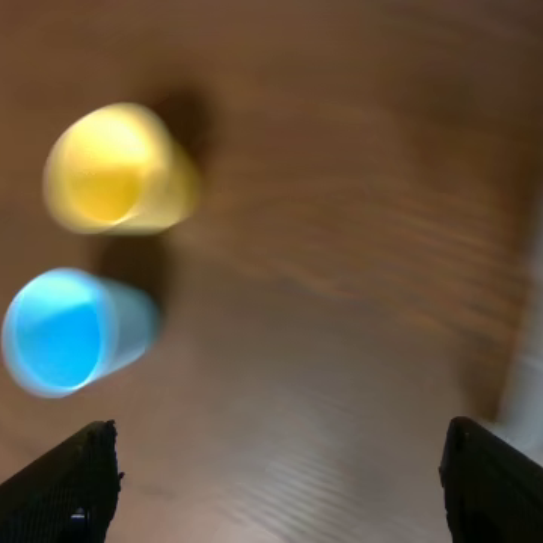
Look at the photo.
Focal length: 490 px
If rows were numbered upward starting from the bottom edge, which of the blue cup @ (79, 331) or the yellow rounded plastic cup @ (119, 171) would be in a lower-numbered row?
the blue cup
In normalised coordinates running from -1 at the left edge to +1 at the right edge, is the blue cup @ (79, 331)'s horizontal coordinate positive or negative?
negative
